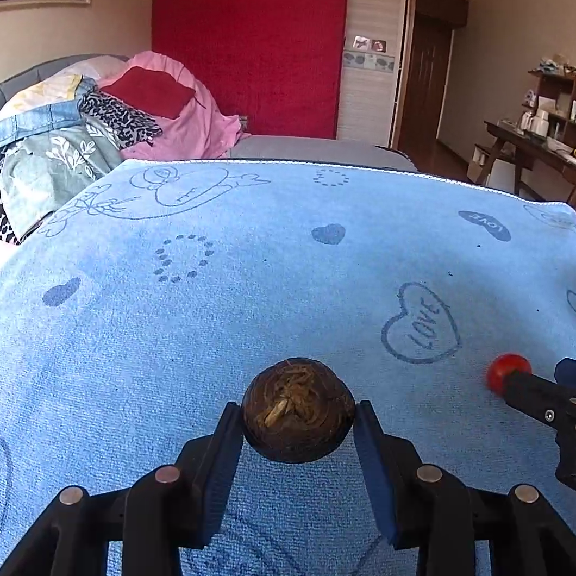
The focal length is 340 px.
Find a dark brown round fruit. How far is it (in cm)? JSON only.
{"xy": [296, 408], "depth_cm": 10.7}
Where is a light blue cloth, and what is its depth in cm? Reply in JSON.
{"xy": [106, 347], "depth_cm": 18.2}
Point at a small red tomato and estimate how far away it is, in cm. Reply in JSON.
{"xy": [505, 364], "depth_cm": 17.0}
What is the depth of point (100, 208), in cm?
31.6
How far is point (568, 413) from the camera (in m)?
0.097
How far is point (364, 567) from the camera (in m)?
0.112
